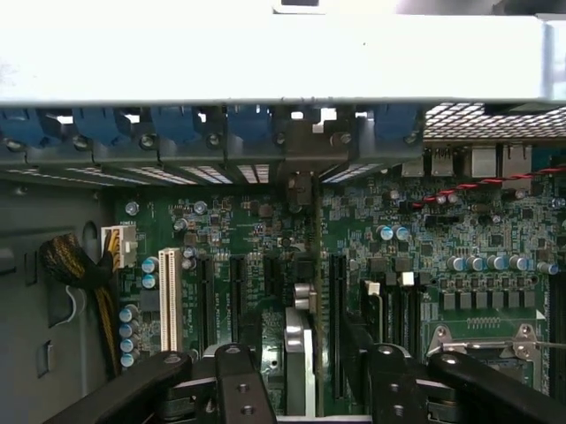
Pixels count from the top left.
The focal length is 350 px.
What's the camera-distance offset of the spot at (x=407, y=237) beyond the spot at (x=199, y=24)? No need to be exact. 6 in
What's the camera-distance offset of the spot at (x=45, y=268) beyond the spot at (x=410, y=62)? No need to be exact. 4 in
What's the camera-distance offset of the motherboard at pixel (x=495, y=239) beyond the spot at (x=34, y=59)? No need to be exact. 6 in
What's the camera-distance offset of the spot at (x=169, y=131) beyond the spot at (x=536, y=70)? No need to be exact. 1 in
